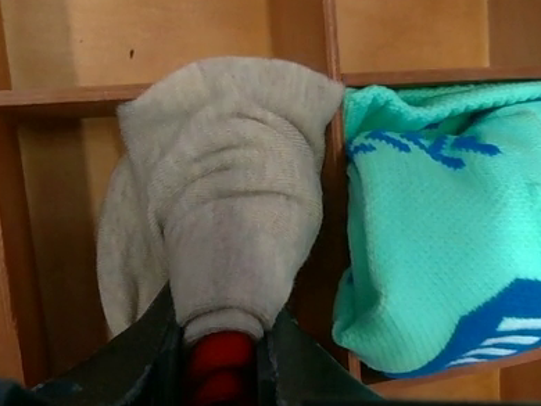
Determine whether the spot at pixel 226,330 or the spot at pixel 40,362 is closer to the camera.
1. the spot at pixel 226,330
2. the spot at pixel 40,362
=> 1
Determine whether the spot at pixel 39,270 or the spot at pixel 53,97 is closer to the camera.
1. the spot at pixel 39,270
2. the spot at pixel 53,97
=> 2
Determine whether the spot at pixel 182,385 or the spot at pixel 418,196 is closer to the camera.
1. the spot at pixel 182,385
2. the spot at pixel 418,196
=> 1
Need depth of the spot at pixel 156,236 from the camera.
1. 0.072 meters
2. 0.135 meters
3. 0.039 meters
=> 2
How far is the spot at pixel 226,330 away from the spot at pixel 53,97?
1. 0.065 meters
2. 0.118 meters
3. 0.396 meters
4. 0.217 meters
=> 1
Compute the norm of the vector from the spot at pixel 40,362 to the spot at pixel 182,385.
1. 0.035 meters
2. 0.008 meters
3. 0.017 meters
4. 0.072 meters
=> 4
